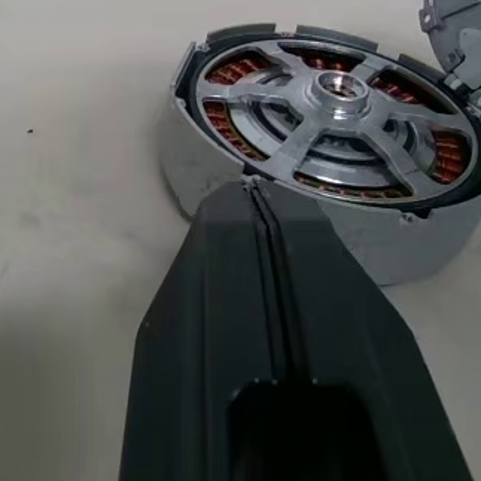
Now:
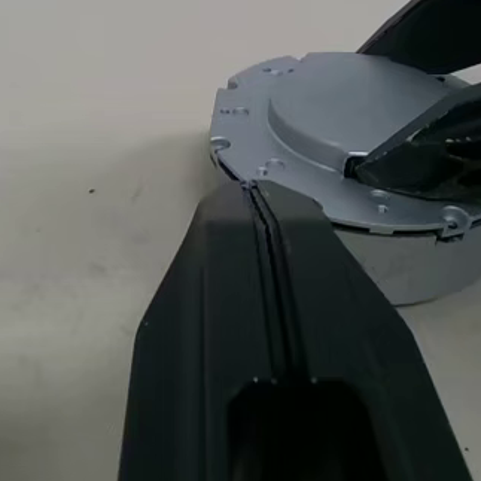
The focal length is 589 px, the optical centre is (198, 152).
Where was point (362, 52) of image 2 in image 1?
moved
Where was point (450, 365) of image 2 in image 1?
hidden
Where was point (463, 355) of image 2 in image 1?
[424, 342]
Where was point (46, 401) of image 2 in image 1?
out of view
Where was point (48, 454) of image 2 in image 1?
out of view
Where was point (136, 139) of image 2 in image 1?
[86, 80]
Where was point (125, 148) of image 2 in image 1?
[74, 89]
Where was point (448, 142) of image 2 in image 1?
moved
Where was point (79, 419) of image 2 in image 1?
out of view
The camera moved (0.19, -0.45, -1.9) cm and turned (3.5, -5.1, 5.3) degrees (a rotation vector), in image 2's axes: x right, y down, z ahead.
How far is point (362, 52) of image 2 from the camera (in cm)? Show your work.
Match in image 1: it moved, so can't triangulate
Depth ≈ 19.7 cm
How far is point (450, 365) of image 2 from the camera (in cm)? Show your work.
Match in image 1: hidden, so can't triangulate
Depth ≈ 14.6 cm
